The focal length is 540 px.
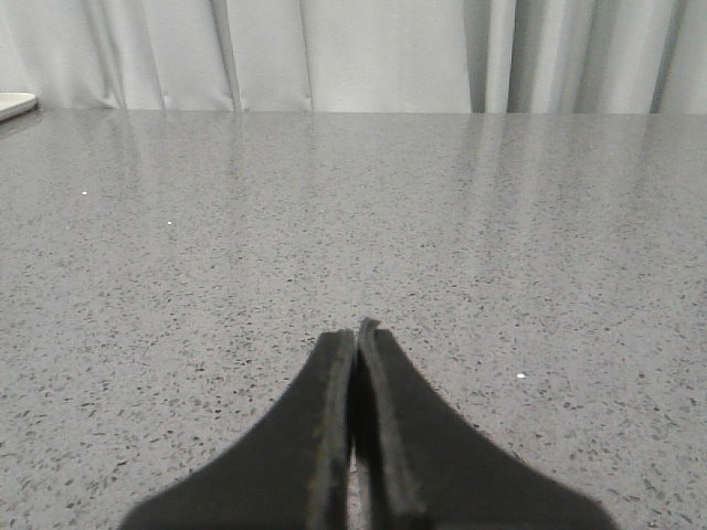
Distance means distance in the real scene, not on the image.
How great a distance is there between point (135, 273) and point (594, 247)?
274mm

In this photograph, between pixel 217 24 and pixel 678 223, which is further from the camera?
pixel 217 24

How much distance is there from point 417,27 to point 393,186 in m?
0.276

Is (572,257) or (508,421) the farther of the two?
(572,257)

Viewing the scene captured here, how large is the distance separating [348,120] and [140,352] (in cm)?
43.8

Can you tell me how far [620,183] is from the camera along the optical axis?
0.438 metres

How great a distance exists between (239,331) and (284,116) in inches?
17.06

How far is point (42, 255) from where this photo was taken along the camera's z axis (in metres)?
0.328

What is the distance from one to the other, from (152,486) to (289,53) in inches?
21.69

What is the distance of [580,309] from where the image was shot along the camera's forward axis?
0.275 meters

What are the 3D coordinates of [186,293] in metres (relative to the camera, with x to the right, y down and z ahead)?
(-0.090, 0.028, 0.289)

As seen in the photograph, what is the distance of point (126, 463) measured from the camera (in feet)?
0.617

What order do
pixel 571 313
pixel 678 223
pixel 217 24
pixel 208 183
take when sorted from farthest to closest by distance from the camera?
pixel 217 24, pixel 208 183, pixel 678 223, pixel 571 313

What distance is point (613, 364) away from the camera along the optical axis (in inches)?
9.27

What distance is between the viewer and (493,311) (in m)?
0.273

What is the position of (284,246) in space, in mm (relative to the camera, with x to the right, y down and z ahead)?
(-44, 4, 337)

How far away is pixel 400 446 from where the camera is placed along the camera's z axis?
0.072 meters

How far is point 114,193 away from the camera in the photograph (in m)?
0.421

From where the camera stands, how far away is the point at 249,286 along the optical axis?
295mm

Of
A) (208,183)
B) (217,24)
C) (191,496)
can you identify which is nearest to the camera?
(191,496)

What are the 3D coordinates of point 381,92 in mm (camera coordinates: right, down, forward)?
(33, -181, 662)

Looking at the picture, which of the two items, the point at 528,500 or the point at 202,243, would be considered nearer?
the point at 528,500

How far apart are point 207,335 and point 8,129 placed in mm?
483
